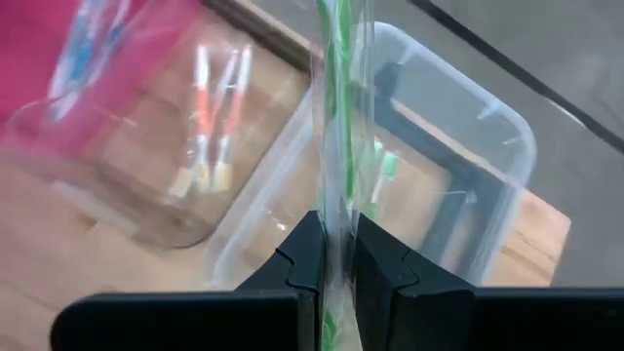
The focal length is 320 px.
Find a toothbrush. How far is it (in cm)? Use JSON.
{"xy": [224, 162], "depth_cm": 34.9}
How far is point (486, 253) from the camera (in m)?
0.40
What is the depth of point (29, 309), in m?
0.30
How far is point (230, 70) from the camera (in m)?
0.37
